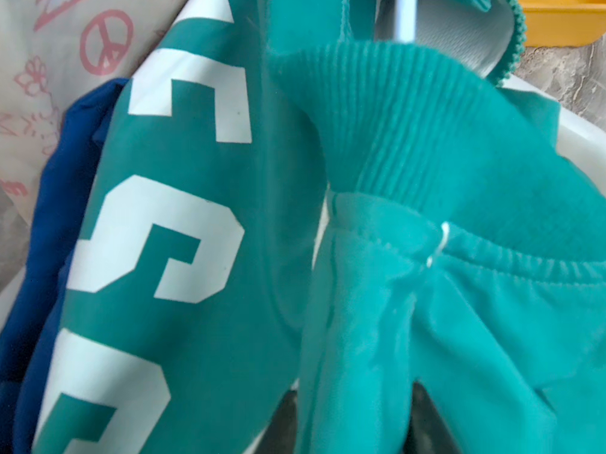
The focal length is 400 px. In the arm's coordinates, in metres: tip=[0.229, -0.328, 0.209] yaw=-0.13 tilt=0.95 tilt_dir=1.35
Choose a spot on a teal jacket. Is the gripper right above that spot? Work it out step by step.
Teal jacket: pixel (411, 178)
Spot straight below the gripper: (354, 401)
Gap right in the image ≈ 0.008 m
Gap up in the image ≈ 0.039 m
Image right, in the arm's axes = (cos(yaw), sin(yaw)) = (cos(-0.13), sin(-0.13)) = (0.992, -0.130)
Image up, in the arm's axes = (-sin(yaw), cos(yaw)) = (0.130, 0.992)
Move = gap right × image right + gap up × image up = 0.008 × (0.992, -0.130) + 0.039 × (0.130, 0.992) = (0.013, 0.038) m
New position = tip + move = (0.229, -0.328) + (0.013, 0.038) = (0.242, -0.290) m
Distance to move = √(0.013² + 0.038²) = 0.040 m
Lined up (within 0.02 m)? 0.040 ≥ 0.02, so no
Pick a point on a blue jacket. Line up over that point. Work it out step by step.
Blue jacket: pixel (68, 211)
Spot straight below the gripper: (354, 401)
Gap right in the image ≈ -0.113 m
Gap up in the image ≈ 0.066 m
Image right, in the arm's axes = (cos(yaw), sin(yaw)) = (cos(-0.13), sin(-0.13)) = (0.992, -0.130)
Image up, in the arm's axes = (-sin(yaw), cos(yaw)) = (0.130, 0.992)
Move = gap right × image right + gap up × image up = -0.113 × (0.992, -0.130) + 0.066 × (0.130, 0.992) = (-0.104, 0.080) m
New position = tip + move = (0.229, -0.328) + (-0.104, 0.080) = (0.125, -0.248) m
Distance to move = √((-0.104)² + 0.080²) = 0.131 m
Lined up already (within 0.02 m)? 0.131 ≥ 0.02, so no
